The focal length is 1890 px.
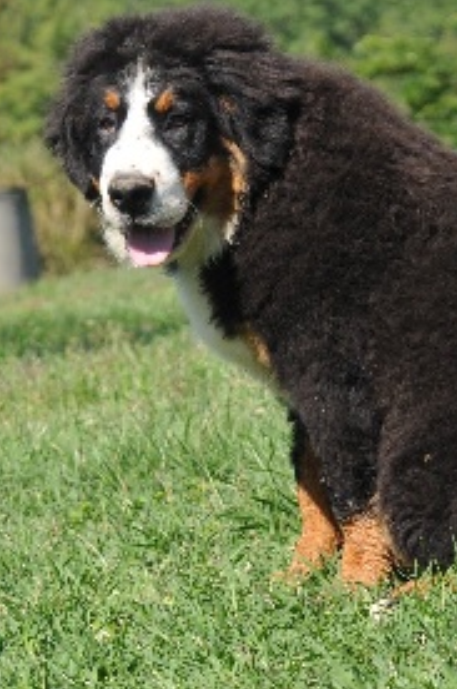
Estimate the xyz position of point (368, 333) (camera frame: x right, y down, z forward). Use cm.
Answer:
(36, -3, 490)

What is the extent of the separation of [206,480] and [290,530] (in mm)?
575

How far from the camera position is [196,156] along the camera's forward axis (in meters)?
4.93

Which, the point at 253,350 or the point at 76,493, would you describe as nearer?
the point at 253,350

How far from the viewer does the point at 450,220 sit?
4.91m

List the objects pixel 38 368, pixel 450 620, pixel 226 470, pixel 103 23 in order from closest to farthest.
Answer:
pixel 450 620 < pixel 103 23 < pixel 226 470 < pixel 38 368

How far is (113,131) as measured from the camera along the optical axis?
5.06 meters

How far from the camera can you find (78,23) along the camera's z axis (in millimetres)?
39579

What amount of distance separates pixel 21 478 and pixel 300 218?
7.36 feet

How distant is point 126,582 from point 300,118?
1384mm

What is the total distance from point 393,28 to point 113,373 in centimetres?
3489

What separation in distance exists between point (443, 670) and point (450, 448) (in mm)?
925

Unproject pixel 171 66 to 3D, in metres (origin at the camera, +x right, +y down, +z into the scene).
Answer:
(-0.15, -0.74, 5.00)

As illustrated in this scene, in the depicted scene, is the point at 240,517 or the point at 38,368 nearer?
the point at 240,517

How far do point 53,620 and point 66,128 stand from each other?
4.45 feet

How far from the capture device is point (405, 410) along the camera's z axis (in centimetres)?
486

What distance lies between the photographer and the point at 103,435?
23.3 feet

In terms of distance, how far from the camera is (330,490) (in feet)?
16.6

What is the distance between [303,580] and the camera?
16.8 ft

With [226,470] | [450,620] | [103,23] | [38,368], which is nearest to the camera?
[450,620]

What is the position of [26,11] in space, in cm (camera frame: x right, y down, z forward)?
(-456, -752, 4274)

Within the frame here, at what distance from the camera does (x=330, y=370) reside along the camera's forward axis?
493cm

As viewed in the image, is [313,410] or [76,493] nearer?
[313,410]
